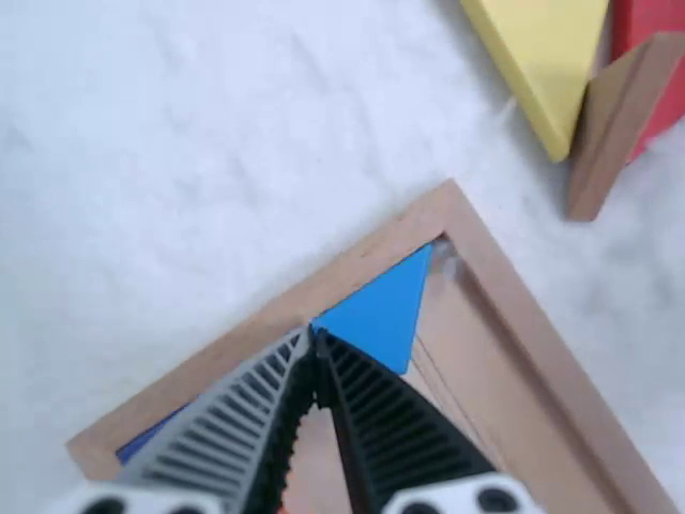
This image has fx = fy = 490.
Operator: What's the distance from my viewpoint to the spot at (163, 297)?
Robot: About 4.7in
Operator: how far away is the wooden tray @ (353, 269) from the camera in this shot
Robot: About 4.4in
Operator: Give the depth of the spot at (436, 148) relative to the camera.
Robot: About 4.5in
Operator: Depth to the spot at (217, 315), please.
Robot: About 4.7in
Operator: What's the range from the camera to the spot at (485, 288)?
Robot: About 4.3in
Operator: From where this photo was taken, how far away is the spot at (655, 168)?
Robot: About 4.6in
